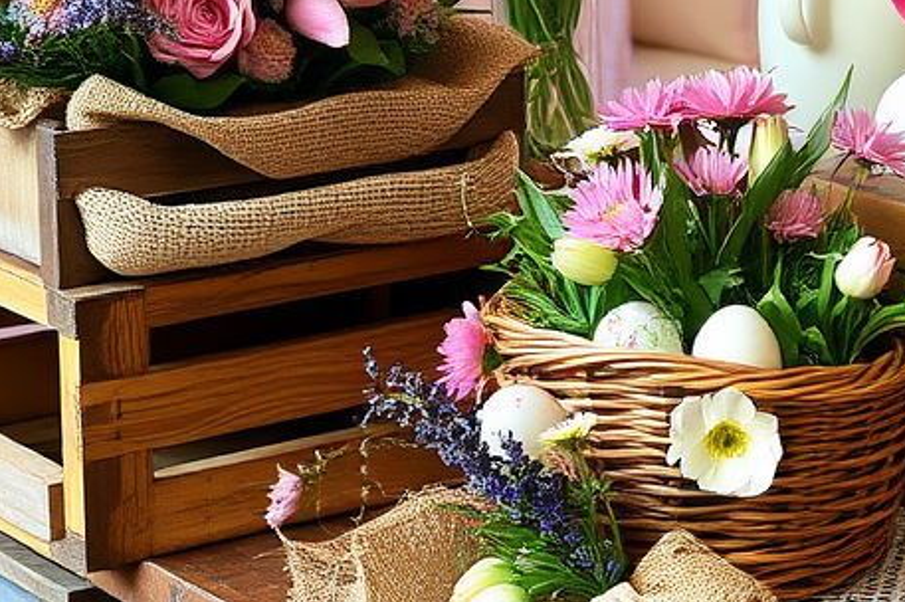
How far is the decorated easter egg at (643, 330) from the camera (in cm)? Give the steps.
Opposite edges: (594, 331), (682, 339)
True span: about 5.5 cm
Apparent span = sqrt((682 - 594)^2 + (339 - 331)^2) = 88 px
Focal length: about 2820 px
Distance from the camera = focal length * true span / apparent span = 2820 * 5.5 / 88 = 176.2 cm
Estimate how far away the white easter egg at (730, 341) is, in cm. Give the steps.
Opposite edges: (693, 338), (782, 354)
True span: about 5.5 cm
Apparent span = sqrt((782 - 693)^2 + (354 - 338)^2) = 90 px
Distance from the camera = focal length * true span / apparent span = 2820 * 5.5 / 90 = 172.3 cm
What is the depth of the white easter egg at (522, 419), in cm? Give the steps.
Opposite edges: (478, 419), (565, 419)
True span: about 5.4 cm
Apparent span = 565 - 478 = 87 px
Distance from the camera = focal length * true span / apparent span = 2820 * 5.4 / 87 = 175.0 cm
